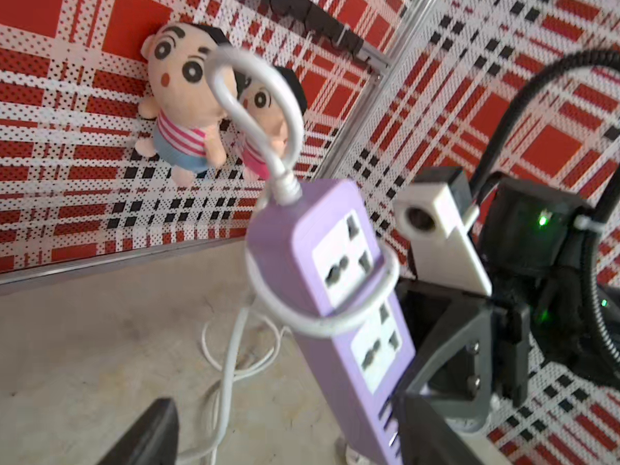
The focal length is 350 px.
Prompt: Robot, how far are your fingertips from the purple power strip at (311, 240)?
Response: 65 millimeters

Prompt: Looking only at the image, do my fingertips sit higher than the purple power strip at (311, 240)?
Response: no

